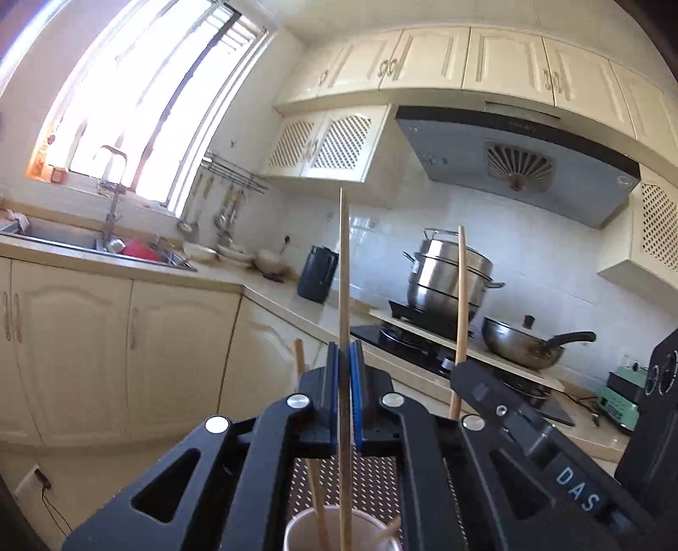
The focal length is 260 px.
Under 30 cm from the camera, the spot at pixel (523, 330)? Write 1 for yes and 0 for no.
0
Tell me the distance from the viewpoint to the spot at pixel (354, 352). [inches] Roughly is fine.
I'd estimate 5 in.
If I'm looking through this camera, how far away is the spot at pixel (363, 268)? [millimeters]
Somewhere near 1378 mm.
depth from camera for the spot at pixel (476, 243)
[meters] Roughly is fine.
That's 1.07 m.
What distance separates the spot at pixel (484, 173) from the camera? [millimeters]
It's about 920 mm away.
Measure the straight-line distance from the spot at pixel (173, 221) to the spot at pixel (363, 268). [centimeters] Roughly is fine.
~104 cm
